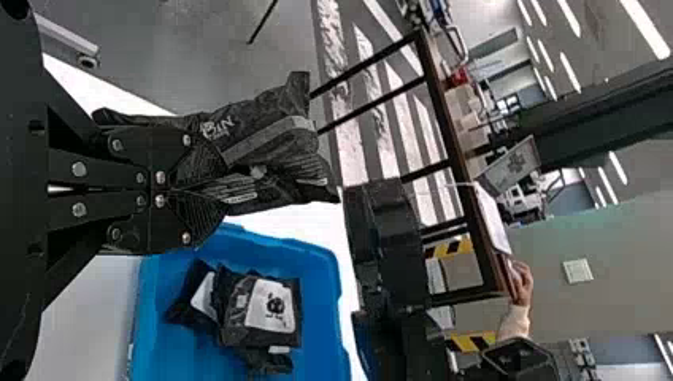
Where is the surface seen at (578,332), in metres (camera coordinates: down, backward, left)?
(0.773, -1.830, -1.300)

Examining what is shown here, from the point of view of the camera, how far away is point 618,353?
6507 millimetres

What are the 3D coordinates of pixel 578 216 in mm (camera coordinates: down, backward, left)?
(160, -1984, -1408)

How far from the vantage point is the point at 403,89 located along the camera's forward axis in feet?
6.360

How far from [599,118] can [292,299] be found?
163.0cm

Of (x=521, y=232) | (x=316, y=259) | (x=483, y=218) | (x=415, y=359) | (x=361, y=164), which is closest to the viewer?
(x=415, y=359)

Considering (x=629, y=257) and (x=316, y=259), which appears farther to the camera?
(x=629, y=257)

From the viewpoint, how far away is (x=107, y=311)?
0.350m

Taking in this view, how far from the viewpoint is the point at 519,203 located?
771.5 cm

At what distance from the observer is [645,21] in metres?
3.629

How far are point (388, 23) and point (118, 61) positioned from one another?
4.907 m

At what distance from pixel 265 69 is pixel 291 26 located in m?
0.700

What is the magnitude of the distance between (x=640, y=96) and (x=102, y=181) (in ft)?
6.164

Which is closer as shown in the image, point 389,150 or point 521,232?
point 521,232

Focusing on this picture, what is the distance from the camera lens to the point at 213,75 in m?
1.738

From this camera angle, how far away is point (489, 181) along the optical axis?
1.314 m

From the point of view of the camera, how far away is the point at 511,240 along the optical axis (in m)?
2.173

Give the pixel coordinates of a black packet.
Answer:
(273, 146)
